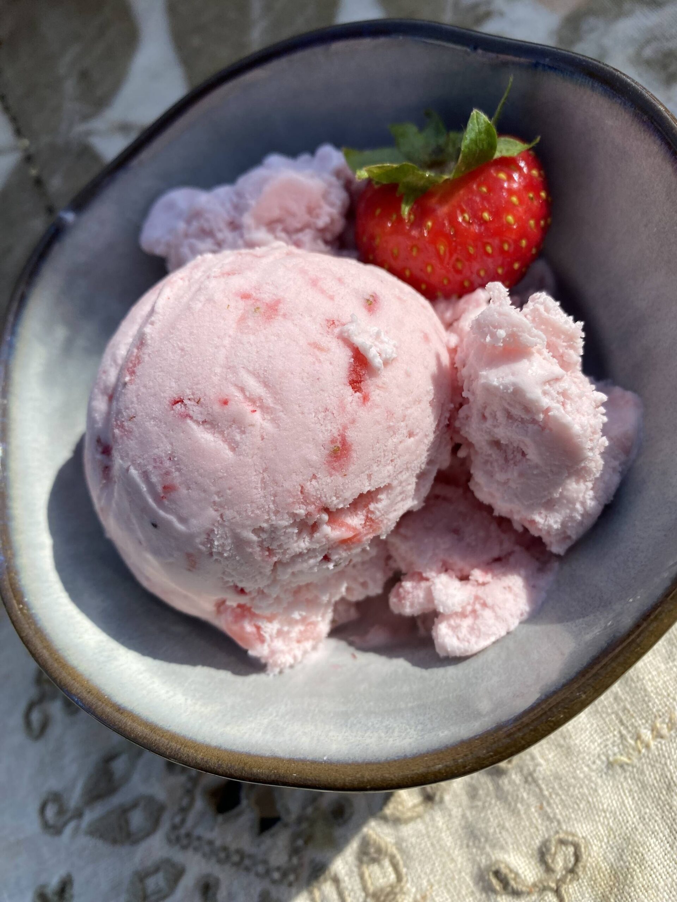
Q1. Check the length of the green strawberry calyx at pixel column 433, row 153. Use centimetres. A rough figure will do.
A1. Roughly 3 cm

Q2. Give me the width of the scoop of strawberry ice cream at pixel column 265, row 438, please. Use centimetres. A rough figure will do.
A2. Roughly 6 cm

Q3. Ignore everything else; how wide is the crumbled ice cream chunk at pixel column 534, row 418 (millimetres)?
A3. Roughly 26 mm

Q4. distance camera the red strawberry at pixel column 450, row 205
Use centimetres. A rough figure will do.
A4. Roughly 13 cm

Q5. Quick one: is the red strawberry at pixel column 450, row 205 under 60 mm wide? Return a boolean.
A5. True

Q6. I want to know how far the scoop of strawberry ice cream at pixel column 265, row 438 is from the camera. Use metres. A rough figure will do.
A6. Roughly 0.12 m

